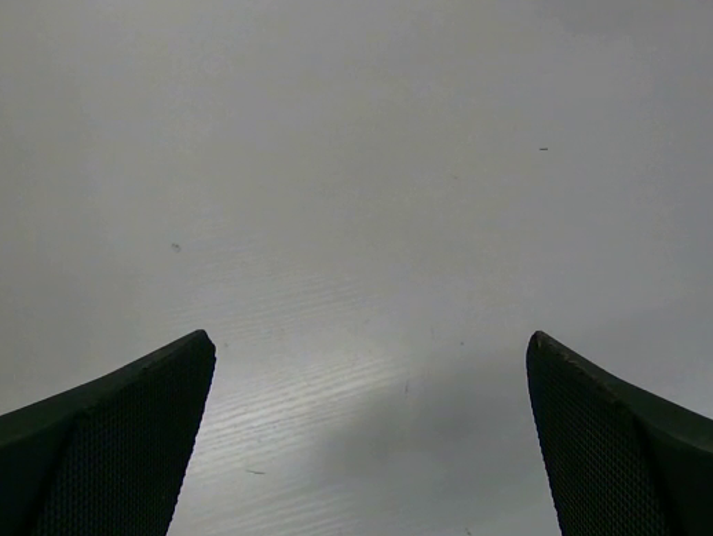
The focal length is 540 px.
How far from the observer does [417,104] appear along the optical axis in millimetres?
430

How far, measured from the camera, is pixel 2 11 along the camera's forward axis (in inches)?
18.18

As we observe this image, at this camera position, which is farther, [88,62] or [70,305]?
[88,62]

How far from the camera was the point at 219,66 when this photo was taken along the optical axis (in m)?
0.44

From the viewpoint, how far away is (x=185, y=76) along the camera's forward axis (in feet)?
1.45

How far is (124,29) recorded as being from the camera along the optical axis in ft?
1.49

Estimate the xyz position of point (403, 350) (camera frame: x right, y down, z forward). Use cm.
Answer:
(3.4, 5.8, 38.0)

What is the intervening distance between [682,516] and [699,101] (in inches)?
18.28

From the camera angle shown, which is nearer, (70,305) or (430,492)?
(430,492)

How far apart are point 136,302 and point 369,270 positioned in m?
0.17

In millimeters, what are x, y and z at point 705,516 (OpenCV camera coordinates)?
(42, 30, 61)

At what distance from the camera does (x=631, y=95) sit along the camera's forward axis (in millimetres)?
429

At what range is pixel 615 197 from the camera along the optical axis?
406 millimetres

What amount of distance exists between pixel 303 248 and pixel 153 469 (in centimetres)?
29.3

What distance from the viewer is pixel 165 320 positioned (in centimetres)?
39.0

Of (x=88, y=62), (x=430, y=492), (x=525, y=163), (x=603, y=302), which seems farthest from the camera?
(x=88, y=62)

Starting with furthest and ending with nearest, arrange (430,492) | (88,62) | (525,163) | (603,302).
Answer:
(88,62) > (525,163) > (603,302) > (430,492)

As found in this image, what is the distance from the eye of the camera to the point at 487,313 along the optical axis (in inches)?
15.16

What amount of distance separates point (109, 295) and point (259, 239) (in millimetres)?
114

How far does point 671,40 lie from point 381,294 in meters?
0.33

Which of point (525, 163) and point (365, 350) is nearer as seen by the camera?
point (365, 350)

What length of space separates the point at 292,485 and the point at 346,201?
0.669 feet

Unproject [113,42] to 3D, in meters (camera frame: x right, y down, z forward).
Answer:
(-0.197, -0.183, 0.451)
